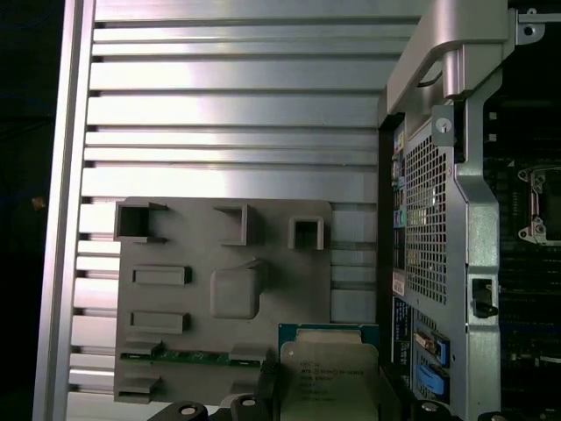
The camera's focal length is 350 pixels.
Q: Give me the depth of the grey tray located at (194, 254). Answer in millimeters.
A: It's roughly 354 millimeters from the lens.
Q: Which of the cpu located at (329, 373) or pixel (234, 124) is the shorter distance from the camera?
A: The cpu located at (329, 373), it seems.
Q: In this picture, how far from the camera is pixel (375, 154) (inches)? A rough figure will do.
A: I'd estimate 14 inches.
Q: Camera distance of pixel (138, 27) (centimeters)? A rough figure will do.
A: Around 38 centimeters.
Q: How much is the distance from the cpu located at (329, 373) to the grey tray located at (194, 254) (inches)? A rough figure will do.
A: ~10 inches
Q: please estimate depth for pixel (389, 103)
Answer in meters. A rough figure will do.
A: The camera is 0.29 meters from pixel (389, 103).
